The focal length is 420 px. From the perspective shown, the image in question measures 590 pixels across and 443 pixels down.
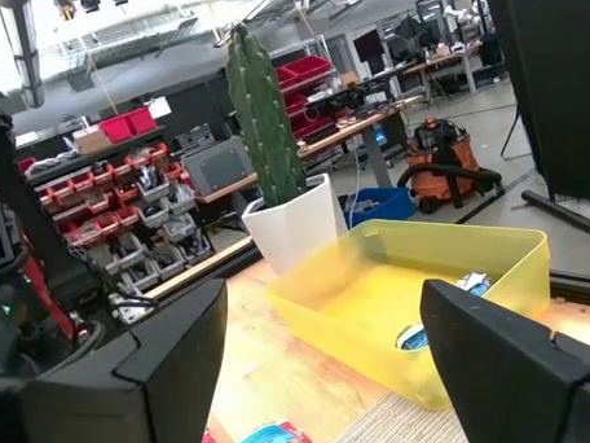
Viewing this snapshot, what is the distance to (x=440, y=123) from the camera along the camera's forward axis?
112.60 inches

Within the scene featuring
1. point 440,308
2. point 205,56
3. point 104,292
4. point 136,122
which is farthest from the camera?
point 205,56

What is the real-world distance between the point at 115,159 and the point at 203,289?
7.582ft

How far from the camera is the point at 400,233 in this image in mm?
536

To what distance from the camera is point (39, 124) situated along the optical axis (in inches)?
181.42

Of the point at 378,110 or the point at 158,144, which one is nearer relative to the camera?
the point at 158,144

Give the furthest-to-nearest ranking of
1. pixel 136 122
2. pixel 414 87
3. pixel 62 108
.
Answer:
pixel 414 87
pixel 62 108
pixel 136 122

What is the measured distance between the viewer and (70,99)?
470.0 centimetres

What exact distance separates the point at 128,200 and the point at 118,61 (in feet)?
10.786

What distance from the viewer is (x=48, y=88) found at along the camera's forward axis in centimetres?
461.1

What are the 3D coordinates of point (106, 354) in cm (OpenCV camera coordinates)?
(-3.0, 2.1, 6.5)

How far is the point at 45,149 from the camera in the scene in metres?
2.308

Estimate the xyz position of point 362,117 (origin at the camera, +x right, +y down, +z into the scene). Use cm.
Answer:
(48.6, -75.0, 303.8)

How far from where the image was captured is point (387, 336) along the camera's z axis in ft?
1.434

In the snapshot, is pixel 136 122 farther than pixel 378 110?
No

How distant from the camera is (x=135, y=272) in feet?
7.400

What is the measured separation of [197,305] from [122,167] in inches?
90.06

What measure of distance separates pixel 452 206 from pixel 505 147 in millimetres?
1067

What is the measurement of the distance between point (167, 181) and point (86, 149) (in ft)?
1.418

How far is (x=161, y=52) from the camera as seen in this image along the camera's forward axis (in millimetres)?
4986

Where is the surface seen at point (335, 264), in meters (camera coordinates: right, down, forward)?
(0.053, 0.057, 0.553)

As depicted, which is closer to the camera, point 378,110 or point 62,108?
point 378,110

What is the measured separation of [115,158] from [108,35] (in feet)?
10.537
